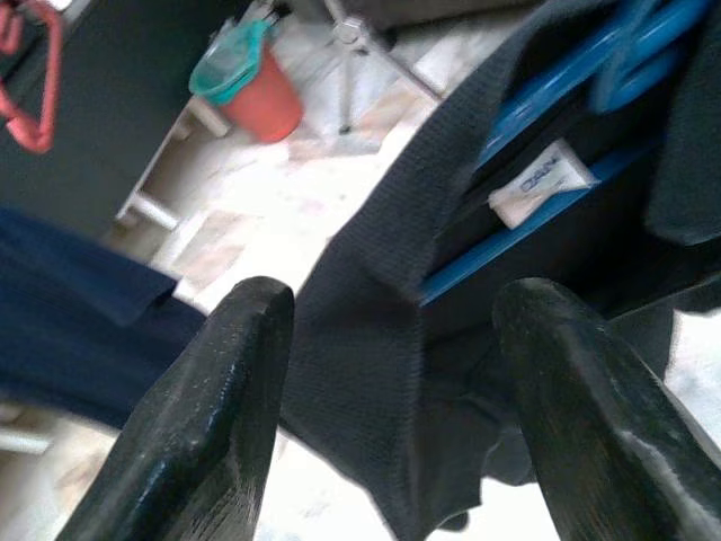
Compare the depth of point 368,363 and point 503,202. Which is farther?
Point 503,202.
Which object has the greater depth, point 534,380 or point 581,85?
Point 581,85.
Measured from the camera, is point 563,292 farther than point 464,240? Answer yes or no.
No.
